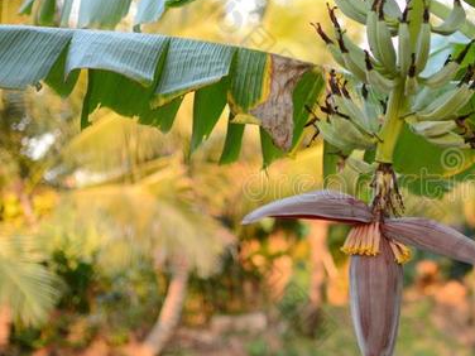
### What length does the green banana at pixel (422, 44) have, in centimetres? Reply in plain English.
Judging from the image, the green banana at pixel (422, 44) is about 8.9 centimetres long.

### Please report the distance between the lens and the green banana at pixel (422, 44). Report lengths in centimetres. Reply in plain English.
The green banana at pixel (422, 44) sits 181.3 centimetres from the camera.

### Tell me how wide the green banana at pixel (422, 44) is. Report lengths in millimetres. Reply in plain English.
To grasp the green banana at pixel (422, 44), the gripper must open about 22 millimetres.

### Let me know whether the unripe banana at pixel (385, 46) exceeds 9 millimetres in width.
Yes

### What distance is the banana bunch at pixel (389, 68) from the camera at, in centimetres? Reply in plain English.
The z-distance from the camera to the banana bunch at pixel (389, 68) is 184.7 centimetres.

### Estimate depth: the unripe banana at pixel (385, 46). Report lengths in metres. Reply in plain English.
The depth of the unripe banana at pixel (385, 46) is 1.829 metres.

